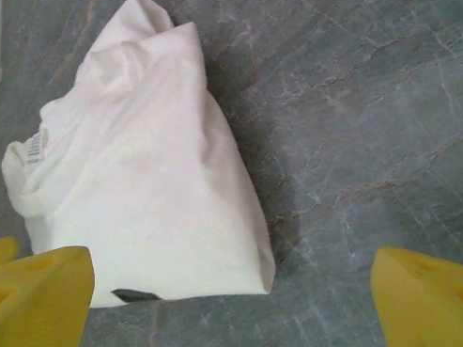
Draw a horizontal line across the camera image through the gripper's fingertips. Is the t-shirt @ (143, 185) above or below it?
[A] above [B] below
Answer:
[A] above
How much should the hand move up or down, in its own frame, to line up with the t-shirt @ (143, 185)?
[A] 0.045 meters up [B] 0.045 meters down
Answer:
[B] 0.045 meters down
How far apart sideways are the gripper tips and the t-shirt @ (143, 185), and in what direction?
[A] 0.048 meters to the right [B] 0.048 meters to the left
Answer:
[B] 0.048 meters to the left
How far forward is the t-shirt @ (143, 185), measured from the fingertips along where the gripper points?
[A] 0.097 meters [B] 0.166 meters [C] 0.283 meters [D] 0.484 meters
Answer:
[A] 0.097 meters
